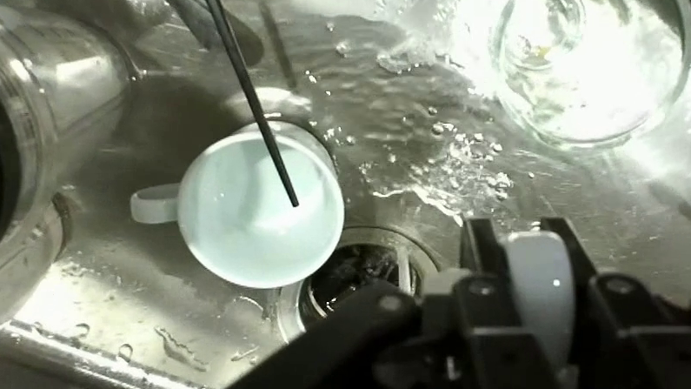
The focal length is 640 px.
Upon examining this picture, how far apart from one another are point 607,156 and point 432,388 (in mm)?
323

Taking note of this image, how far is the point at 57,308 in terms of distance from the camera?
0.440m

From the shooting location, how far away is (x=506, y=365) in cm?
9.1

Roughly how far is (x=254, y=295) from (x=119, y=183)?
0.368 feet

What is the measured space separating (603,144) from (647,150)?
5.48 inches

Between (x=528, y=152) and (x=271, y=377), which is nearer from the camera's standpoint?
(x=271, y=377)

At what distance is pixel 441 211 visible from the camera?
41.8 centimetres

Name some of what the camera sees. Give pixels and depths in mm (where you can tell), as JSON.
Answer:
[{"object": "clear glass", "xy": [595, 45]}, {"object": "small white cup", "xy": [262, 213], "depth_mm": 409}]

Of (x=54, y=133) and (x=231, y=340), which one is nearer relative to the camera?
(x=54, y=133)

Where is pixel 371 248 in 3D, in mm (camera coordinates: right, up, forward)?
(18, -36, 429)

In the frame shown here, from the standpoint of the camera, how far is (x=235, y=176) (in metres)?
0.390

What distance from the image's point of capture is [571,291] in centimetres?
13.4

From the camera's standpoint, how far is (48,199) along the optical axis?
0.803 feet

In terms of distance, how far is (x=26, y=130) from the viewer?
22.0cm

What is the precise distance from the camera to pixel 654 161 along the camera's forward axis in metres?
0.398

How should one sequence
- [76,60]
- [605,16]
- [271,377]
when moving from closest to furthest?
[271,377]
[605,16]
[76,60]

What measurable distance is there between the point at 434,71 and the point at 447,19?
3.2cm

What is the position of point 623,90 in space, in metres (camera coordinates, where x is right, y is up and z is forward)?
(0.125, 0.047, 0.277)
